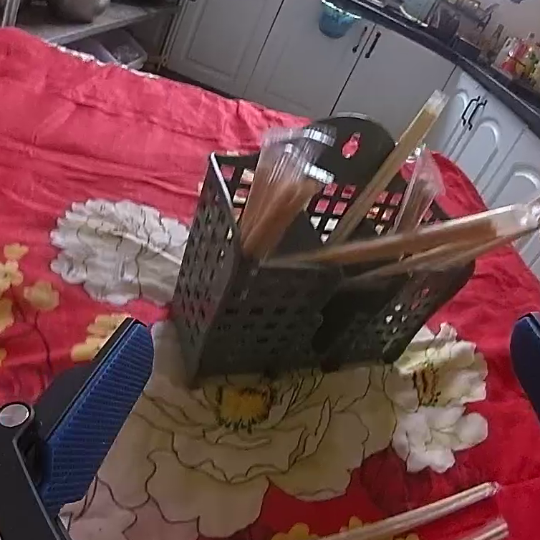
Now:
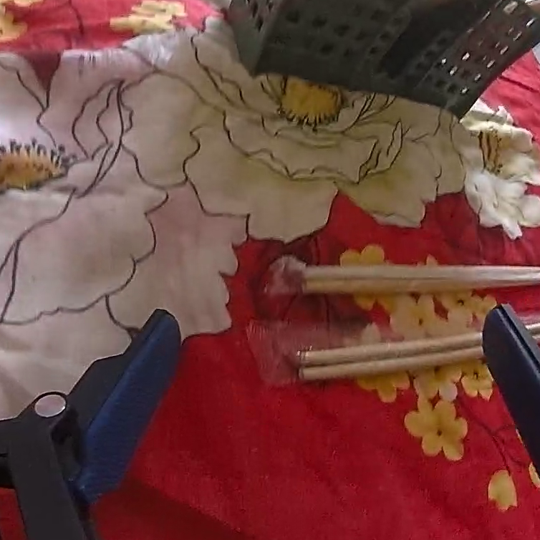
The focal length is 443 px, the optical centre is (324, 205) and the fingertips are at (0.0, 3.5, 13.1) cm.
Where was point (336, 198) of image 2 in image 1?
[267, 491]
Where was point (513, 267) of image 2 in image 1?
[441, 500]
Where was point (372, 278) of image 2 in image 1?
out of view
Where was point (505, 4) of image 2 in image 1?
[414, 280]
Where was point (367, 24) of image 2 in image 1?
[293, 318]
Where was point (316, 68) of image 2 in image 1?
[253, 358]
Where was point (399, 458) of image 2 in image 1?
out of view
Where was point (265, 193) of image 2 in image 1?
[209, 499]
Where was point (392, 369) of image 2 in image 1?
out of view
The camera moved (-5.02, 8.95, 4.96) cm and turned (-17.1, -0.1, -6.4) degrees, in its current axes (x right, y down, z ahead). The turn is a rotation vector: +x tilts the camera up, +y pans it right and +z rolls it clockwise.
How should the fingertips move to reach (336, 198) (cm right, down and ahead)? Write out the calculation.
Match in image 1: (267, 491)
Lens distortion: too large to triangulate
Estimated depth ≈ 19.4 cm
Right of the camera = (x − centre x) × depth ÷ focal length = (336 − 324) × 19.4 ÷ 443 = 0.5 cm
Down from the camera = (y − centre y) × depth ÷ focal length = (198 − 205) × 19.4 ÷ 443 = -0.3 cm
Offset = (right, down, depth) − fingertips = (0.5, -0.3, 19.4) − (0.0, 3.5, 13.1) = (0.5, -3.8, 6.3) cm
Between the fingers? no
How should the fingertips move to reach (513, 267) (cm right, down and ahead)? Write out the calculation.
Match in image 1: (441, 500)
Lens distortion: large, but it mostly cancels out here
Corrected for the turn = (441, 500) rotated by (17.1, 0.1, 6.4) degrees = (404, 346)
Disparity in x = 404 − 513 = -109 px
Pixels from centre = 404 − 324 = 80 px
Depth = (focal length × move right − pixels from centre × move ahead) ÷ disparity = (443 × (-5.02) − 80 × 4.96) ÷ (-109) = (-2223.86 − 396.8) ÷ (-109) = -2620.66 ÷ (-109) = 24.0 cm
Right of the camera ≈ 11.0 cm
Down from the camera ≈ 3.6 cm
Offset = (right, down, depth) − fingertips = (11.0, 3.6, 24.0) − (0.0, 3.5, 13.1) = (11.0, 0.1, 10.9) cm
Between the fingers? no
